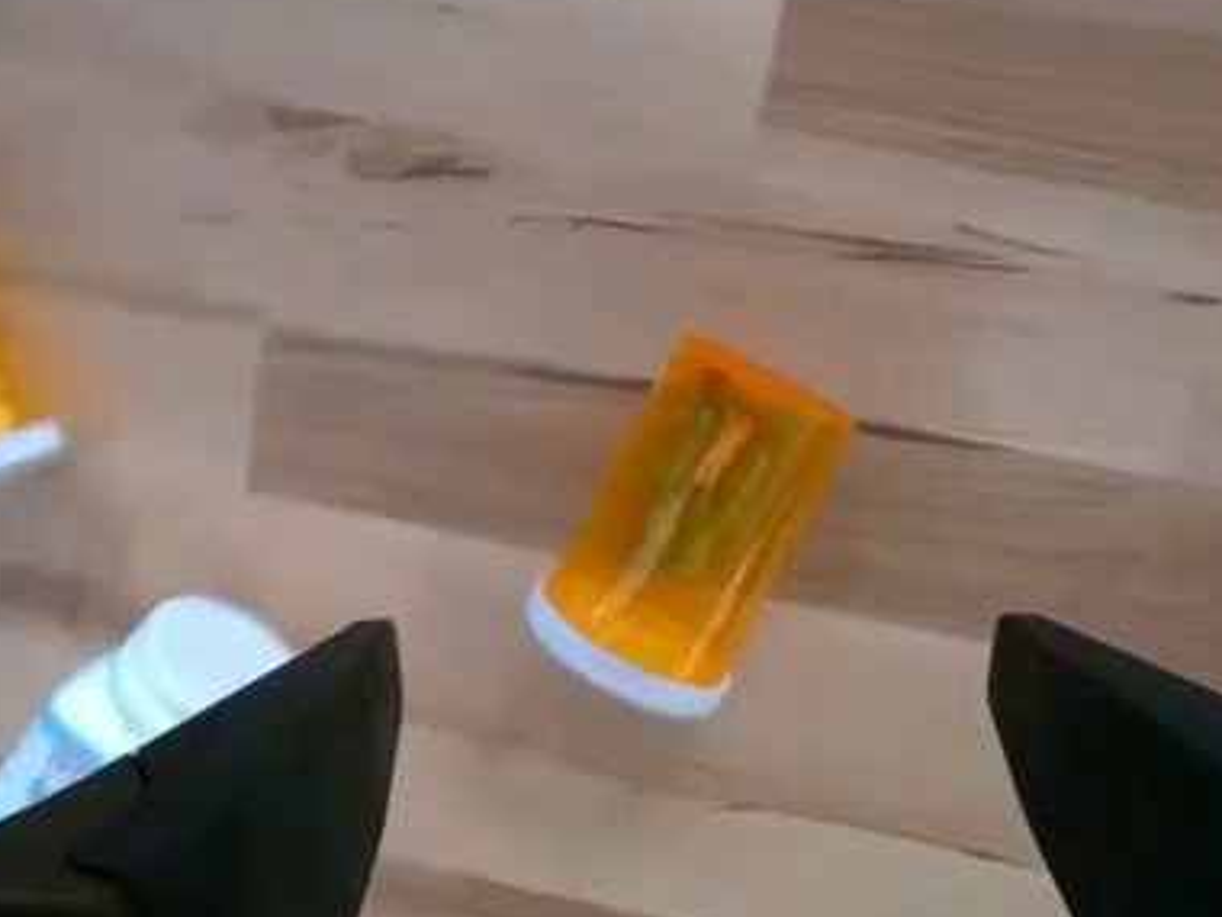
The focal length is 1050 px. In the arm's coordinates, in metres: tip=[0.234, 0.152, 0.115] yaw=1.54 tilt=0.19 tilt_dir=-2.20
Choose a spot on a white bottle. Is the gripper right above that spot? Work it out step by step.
White bottle: pixel (200, 645)
Spot straight below the gripper: (751, 434)
Offset right in the image: about -0.120 m
Offset up in the image: about -0.048 m
Image right, in the arm's axes = (cos(yaw), sin(yaw)) = (cos(1.54), sin(1.54)) = (0.031, 1.000)
Image up, in the arm's axes = (-sin(yaw), cos(yaw)) = (-1.000, 0.031)
Move = offset right * image right + offset up * image up = -0.120 * (0.031, 1.000) + (-0.048) * (-1.000, 0.031) = (0.044, -0.121) m
Target = tip + move = (0.234, 0.152) + (0.044, -0.121) = (0.278, 0.031) m
Distance to move = sqrt(0.044^2 + (-0.121)^2) = 0.129 m
Lined up (within 0.02 m)? 0.129 >= 0.02, so no
